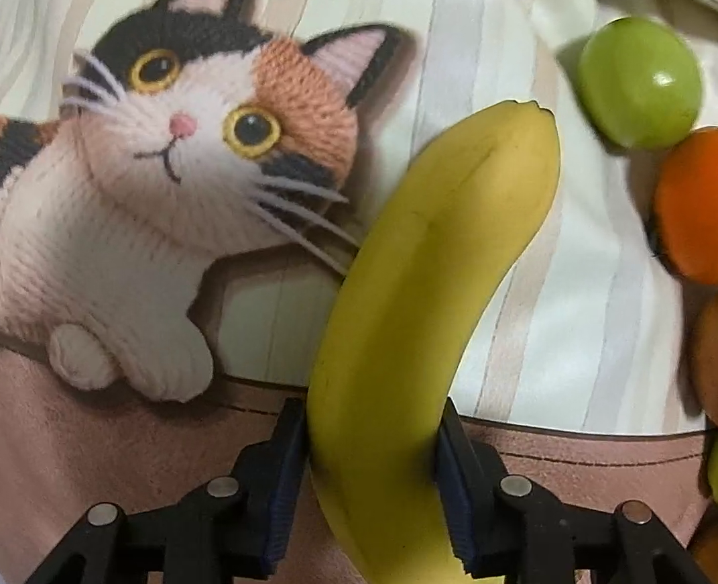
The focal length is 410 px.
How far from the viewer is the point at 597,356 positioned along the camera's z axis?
0.436 feet

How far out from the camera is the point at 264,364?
118 mm

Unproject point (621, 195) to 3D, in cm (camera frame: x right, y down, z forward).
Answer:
(10.2, -3.8, 13.3)

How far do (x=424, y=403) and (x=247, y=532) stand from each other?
0.150ft

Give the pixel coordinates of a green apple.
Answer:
(639, 92)

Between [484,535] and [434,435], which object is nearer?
[484,535]

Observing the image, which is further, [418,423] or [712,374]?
[712,374]

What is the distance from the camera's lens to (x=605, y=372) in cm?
13.4

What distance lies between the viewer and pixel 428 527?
89mm

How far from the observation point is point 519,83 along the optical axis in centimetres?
12.0

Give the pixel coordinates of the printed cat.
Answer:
[149, 221]

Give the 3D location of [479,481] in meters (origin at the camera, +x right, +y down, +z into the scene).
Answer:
(0.024, 0.037, 0.072)

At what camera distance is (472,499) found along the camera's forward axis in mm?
67

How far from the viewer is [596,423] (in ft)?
0.442

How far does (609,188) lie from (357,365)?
4.74 inches

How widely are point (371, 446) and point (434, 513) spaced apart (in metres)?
0.027

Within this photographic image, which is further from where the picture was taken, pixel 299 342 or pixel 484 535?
pixel 299 342

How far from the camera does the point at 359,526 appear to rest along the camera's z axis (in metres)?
0.086

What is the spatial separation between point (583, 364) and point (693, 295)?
2.89 inches

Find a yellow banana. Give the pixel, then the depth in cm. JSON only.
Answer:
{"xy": [430, 315], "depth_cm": 8.2}
